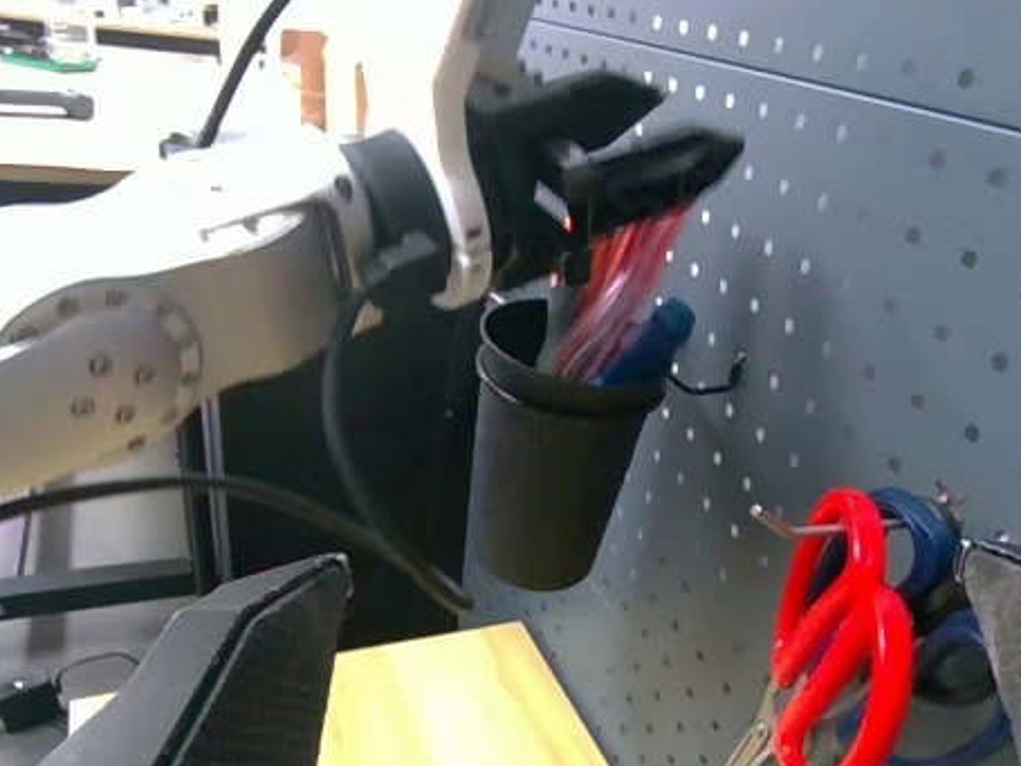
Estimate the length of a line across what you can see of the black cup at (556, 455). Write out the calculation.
Real span: about 6.9 cm
Opposite edges: (476, 421), (622, 483)
Apparent span = sqrt((622 - 476)^2 + (483 - 421)^2) = 159 px
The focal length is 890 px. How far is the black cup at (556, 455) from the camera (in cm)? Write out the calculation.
Depth = focal length * real span / apparent span = 890 * 6.9 / 159 = 38.6 cm
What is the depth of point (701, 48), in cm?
37.5
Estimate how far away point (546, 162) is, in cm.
26.9
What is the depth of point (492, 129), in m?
0.256
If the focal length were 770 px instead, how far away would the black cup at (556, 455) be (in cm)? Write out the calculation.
Depth = focal length * real span / apparent span = 770 * 6.9 / 159 = 33.4 cm
